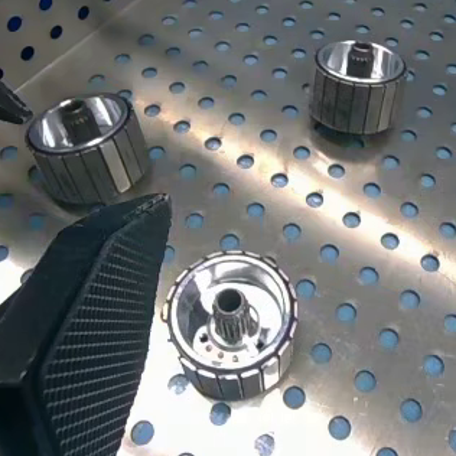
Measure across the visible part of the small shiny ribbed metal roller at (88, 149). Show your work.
Real size ~ 3.6 cm
Edge pixels: (40, 170), (139, 128)
Size in the image = sqrt((139 - 40)**2 + (170 - 128)**2) = 108 px
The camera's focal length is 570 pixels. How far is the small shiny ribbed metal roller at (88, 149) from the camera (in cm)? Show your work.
Distance = focal length * real size / size in the image = 570 * 3.6 / 108 = 19.0 cm
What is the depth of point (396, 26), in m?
0.29
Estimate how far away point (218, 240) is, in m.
0.20
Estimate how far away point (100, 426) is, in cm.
7.0
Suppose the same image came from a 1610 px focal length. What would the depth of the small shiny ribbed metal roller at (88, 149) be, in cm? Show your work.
Distance = focal length * real size / size in the image = 1610 * 3.6 / 108 = 53.7 cm
